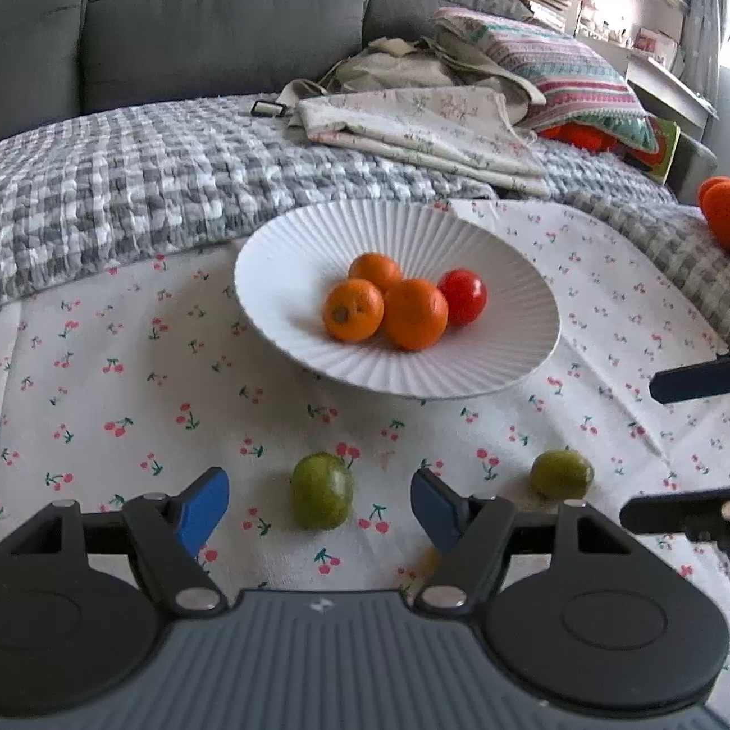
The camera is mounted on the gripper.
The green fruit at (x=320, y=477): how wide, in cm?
Something like 2.6 cm.
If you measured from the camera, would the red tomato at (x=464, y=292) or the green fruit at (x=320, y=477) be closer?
The green fruit, by the look of it.
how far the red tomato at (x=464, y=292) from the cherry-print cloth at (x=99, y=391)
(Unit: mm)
It comes to 233 mm.
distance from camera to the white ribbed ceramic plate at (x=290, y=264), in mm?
278 mm, roughly.
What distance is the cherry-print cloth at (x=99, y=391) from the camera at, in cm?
Around 22.8 cm.
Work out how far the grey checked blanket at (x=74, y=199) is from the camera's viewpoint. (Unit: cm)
Roughly 29.1 cm.
